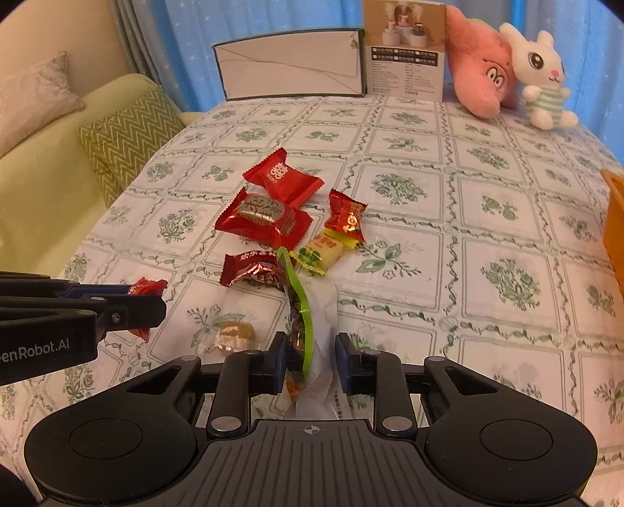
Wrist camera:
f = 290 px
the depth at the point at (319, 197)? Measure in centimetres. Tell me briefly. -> 26.8 centimeters, roughly.
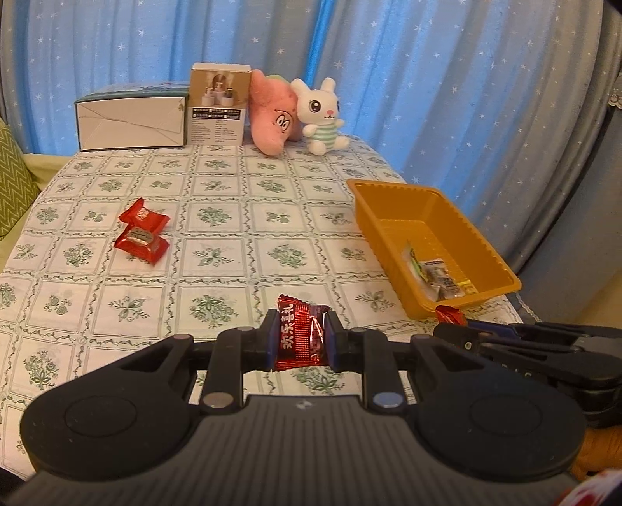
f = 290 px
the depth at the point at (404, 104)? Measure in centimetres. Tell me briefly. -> 86.6 centimeters, roughly.
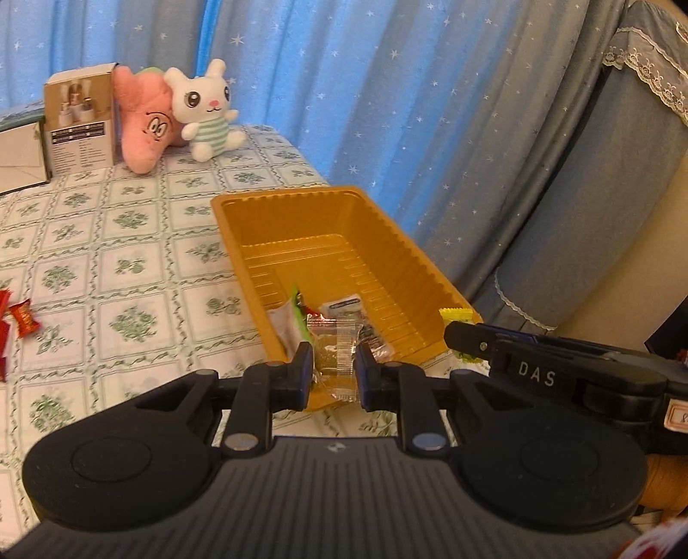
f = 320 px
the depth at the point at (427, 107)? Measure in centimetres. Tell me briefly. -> 86.9 centimeters, roughly.
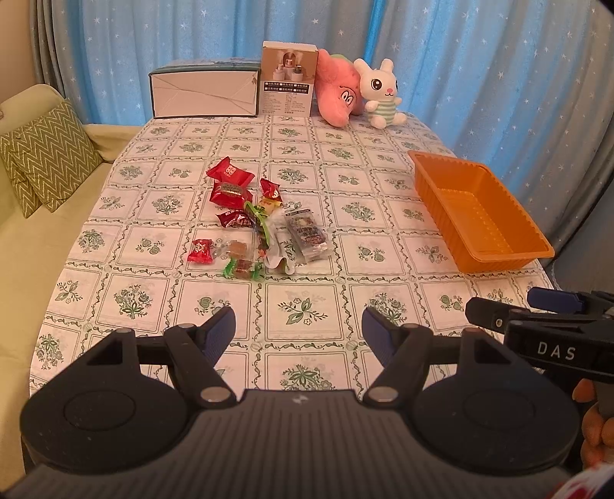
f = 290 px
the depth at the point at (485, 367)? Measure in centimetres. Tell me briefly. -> 6.1 centimeters, roughly.
